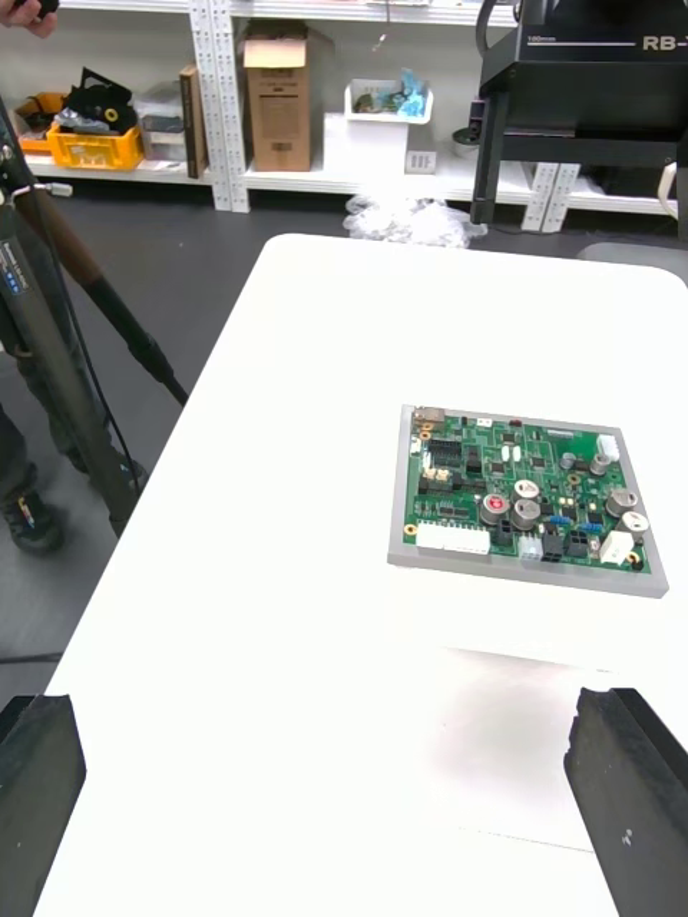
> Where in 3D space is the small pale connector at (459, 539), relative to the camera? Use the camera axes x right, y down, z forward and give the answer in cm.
[8.7, 6.0, 40.8]
